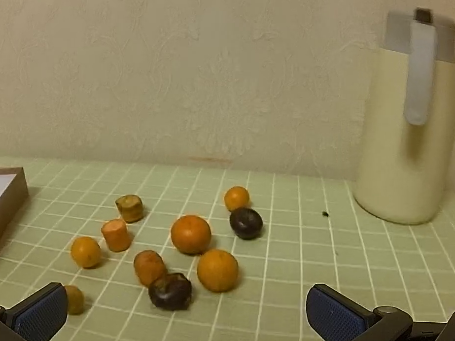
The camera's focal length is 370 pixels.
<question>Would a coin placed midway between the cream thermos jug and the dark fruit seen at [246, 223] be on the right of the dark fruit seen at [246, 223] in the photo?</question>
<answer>Yes.</answer>
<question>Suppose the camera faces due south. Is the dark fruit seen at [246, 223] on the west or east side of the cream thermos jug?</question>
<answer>East.</answer>
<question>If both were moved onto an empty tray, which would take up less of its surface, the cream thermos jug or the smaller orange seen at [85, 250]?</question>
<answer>The smaller orange.</answer>
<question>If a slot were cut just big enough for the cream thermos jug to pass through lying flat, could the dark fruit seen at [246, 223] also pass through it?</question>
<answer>Yes.</answer>
